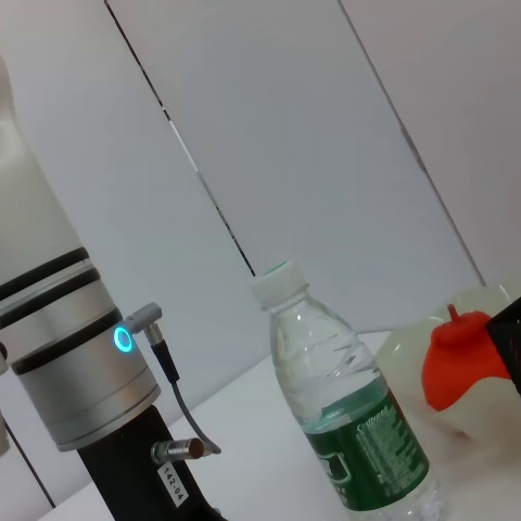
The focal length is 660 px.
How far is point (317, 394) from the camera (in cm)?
38.2
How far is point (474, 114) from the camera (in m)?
0.557
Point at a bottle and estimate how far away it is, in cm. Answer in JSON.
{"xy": [347, 424], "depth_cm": 37.8}
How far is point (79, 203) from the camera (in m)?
0.902
